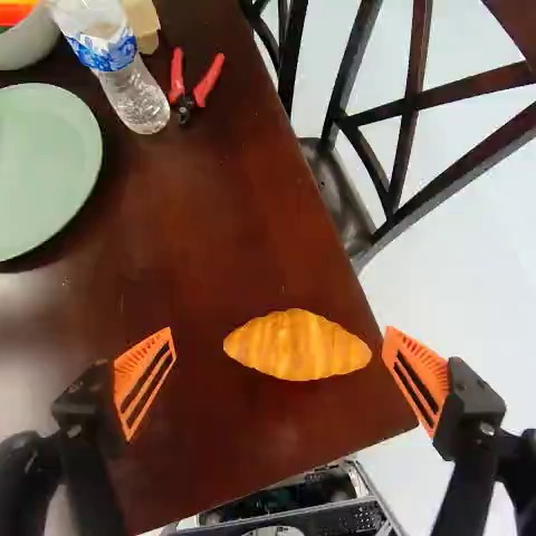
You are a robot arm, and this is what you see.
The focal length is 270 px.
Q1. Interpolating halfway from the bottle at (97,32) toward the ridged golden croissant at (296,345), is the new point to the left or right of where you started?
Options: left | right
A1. right

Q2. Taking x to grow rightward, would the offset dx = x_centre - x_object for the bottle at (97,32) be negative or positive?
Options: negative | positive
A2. positive

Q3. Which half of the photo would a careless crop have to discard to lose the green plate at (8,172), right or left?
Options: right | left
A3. left

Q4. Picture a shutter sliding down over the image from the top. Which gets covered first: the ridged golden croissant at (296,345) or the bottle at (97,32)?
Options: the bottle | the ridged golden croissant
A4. the bottle

